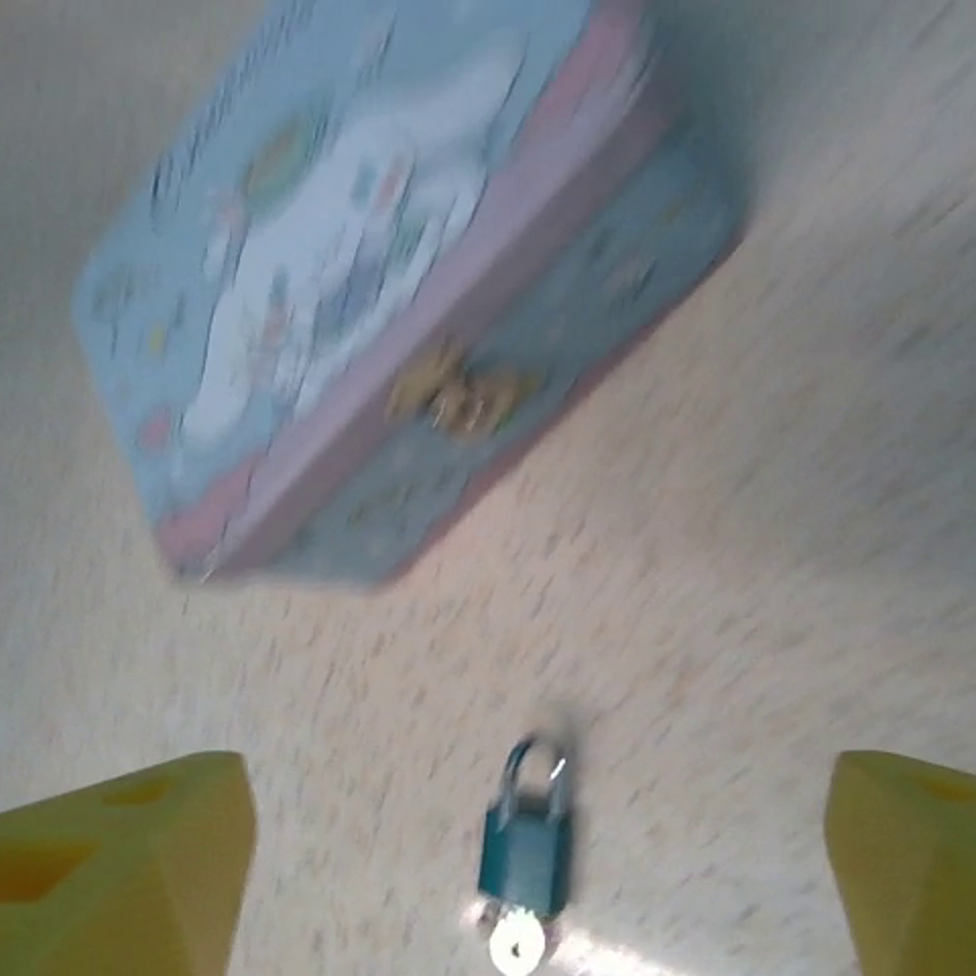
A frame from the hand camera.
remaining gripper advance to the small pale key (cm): 7.3
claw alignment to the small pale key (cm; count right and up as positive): -0.3, -13.6
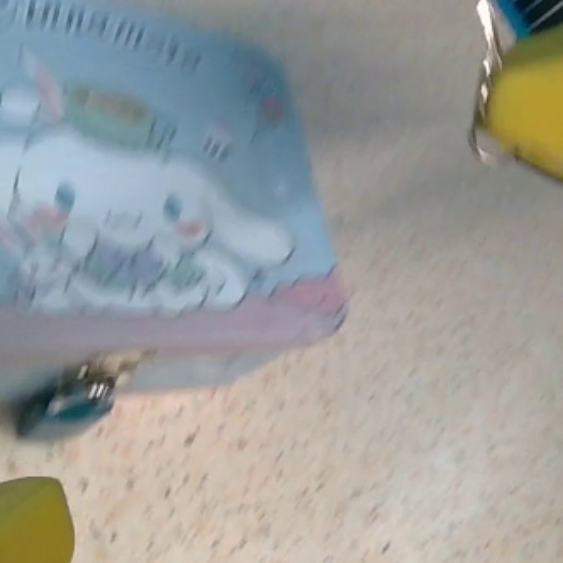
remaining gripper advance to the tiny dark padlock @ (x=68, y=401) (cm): 10.0
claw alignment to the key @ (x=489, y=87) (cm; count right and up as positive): +3.3, +4.0
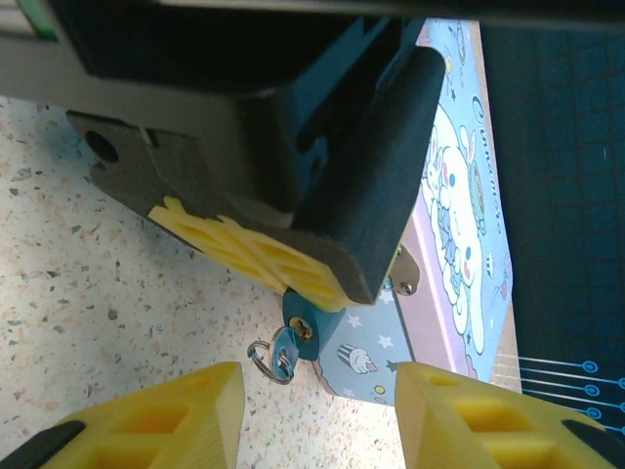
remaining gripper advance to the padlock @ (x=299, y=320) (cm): 1.3
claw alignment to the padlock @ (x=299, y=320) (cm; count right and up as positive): -0.5, +0.8
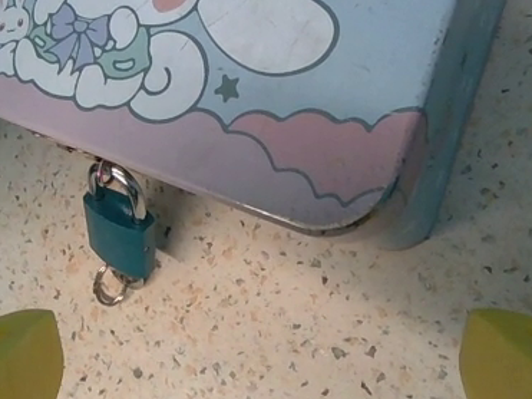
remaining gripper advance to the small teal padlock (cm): 7.2
